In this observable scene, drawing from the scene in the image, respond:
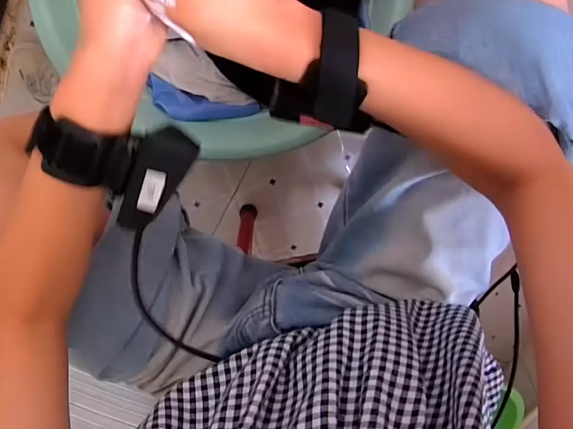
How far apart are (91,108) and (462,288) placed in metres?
0.337

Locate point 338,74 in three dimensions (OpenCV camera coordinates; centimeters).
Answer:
(3.1, -7.2, 21.8)

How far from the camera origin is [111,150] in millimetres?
230

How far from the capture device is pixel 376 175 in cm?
39.4

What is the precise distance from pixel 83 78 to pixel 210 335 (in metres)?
0.272

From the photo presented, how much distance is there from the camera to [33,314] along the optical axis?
0.228 meters

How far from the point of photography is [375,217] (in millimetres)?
382

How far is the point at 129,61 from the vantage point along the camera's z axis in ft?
0.698

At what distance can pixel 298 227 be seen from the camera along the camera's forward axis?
778mm

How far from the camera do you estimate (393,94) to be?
0.225 m

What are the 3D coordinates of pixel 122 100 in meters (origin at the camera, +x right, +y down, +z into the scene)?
(-0.092, -0.066, 0.222)

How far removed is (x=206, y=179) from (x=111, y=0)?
54.6cm

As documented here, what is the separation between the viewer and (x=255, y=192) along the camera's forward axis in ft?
2.447

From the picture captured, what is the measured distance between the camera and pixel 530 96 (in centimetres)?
24.6

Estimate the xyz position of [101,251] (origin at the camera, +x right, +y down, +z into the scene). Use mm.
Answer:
(-143, 31, 307)
